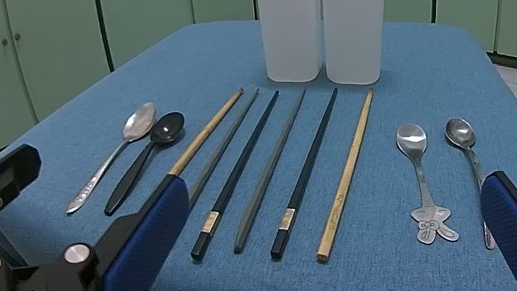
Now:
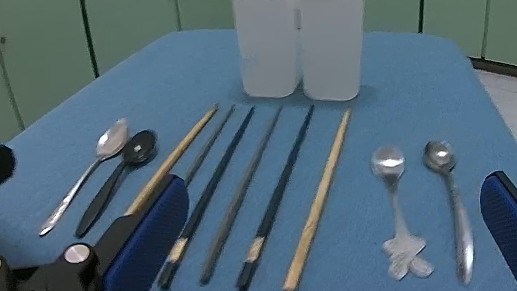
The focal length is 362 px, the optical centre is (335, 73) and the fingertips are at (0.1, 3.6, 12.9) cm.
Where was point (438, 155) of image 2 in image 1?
[459, 132]
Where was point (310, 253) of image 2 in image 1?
[341, 222]
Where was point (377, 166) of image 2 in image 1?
[400, 141]
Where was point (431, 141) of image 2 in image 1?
[452, 119]
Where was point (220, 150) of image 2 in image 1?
[248, 131]
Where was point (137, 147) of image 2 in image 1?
[165, 128]
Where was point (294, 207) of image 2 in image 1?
[324, 181]
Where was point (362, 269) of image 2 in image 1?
[392, 236]
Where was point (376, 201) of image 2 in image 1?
[402, 175]
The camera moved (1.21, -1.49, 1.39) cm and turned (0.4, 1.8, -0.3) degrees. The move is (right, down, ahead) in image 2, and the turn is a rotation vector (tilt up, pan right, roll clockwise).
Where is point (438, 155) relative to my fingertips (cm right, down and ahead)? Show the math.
Same point in image 1: (459, 132)
Lens distortion: too large to triangulate
Depth by eye ≈ 30.1 cm
Right of the camera ≈ 8.9 cm
Down from the camera ≈ 7.1 cm
Offset = (right, down, depth) - fingertips = (8.9, 7.1, 30.1) - (0.1, 3.6, 12.9) = (8.8, 3.5, 17.2) cm
Would the fingertips close on that exact spot? no
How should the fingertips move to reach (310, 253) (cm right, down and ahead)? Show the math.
Same point in image 1: (341, 222)
Lens distortion: too large to triangulate
Depth by eye ≈ 21.5 cm
Right of the camera ≈ -1.7 cm
Down from the camera ≈ 11.7 cm
Offset = (right, down, depth) - fingertips = (-1.7, 11.7, 21.5) - (0.1, 3.6, 12.9) = (-1.8, 8.1, 8.6) cm
Would the fingertips close on that exact spot? no
